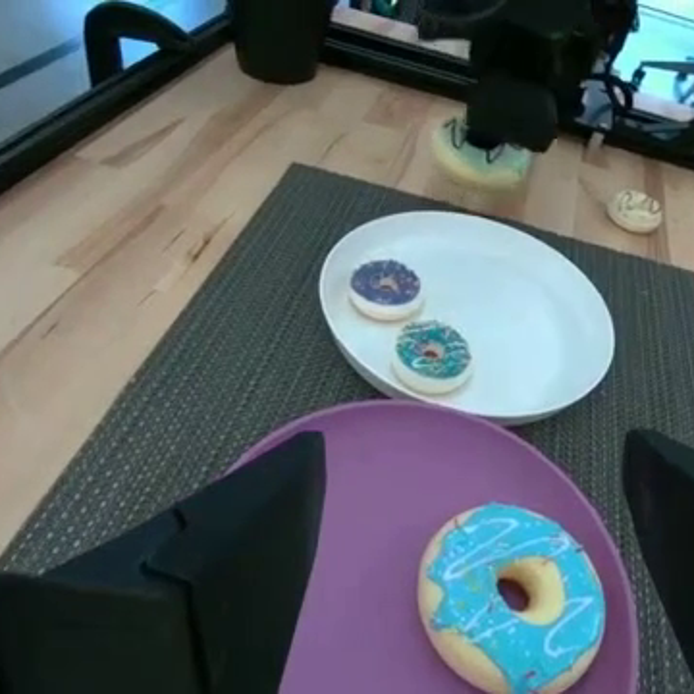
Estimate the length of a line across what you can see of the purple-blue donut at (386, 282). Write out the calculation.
Actual size ≈ 4.5 cm
Edges: (351, 283), (419, 283)
Size in pixels = 419 - 351 = 68 px
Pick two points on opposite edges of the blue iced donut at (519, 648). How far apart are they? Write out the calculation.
Actual size ≈ 7.9 cm
Edges: (419, 598), (602, 598)
Size in pixels = 602 - 419 = 183 px
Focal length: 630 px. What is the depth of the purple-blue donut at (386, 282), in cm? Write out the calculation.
Depth = focal length * actual size / size in pixels = 630 * 4.5 / 68 = 41.7 cm
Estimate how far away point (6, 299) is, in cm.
36.3
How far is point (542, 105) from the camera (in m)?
0.417
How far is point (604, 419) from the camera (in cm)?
38.9
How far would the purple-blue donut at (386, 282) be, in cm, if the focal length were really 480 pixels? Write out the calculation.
Depth = focal length * actual size / size in pixels = 480 * 4.5 / 68 = 31.8 cm
